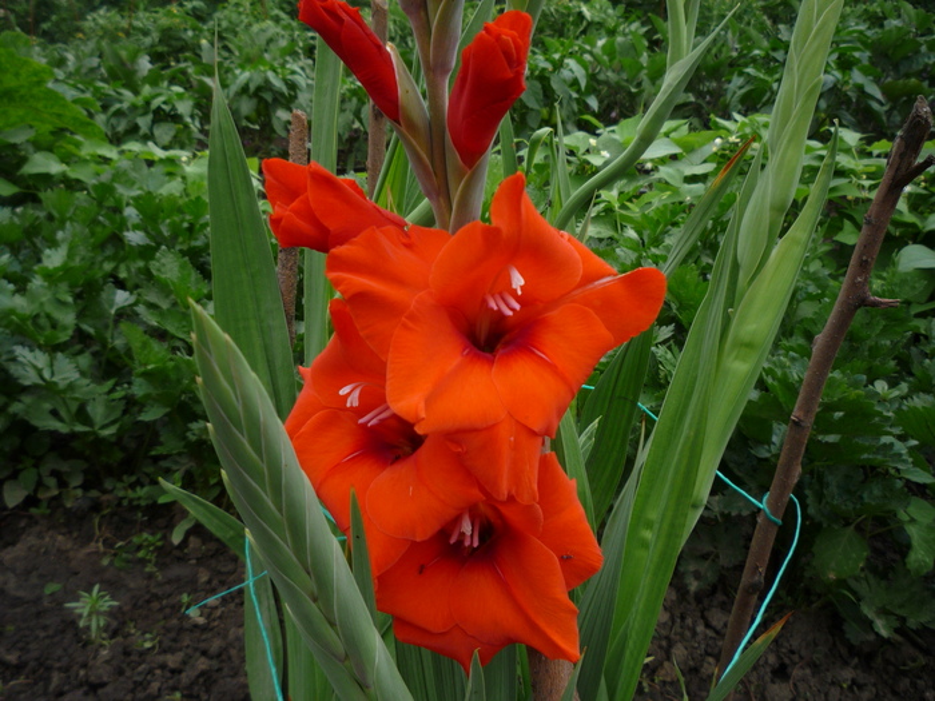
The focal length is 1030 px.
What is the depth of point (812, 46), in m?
0.521
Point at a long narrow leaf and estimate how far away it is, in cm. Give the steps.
Location: (246, 262)
Endpoints: (217, 83), (278, 414)
Span in pixels = sqrt((278 - 217)**2 + (414 - 83)**2) = 337 px
Actual span ~ 16.9 cm
Distance = focal length * actual span / span in pixels = 1030 * 16.9 / 337 = 51.7 cm
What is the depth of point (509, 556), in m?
0.400
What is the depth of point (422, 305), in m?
0.365
